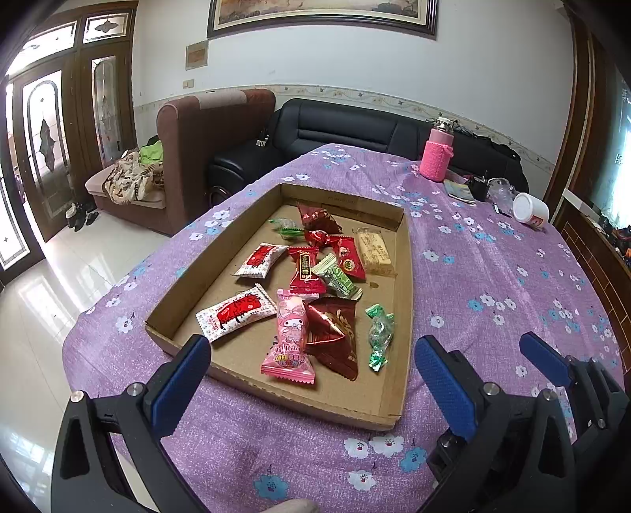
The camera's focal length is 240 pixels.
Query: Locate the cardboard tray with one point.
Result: (404, 300)
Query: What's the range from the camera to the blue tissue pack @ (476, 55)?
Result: No blue tissue pack in view, so I can't say.
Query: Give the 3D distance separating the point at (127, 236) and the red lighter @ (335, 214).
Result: I can't spot any red lighter.
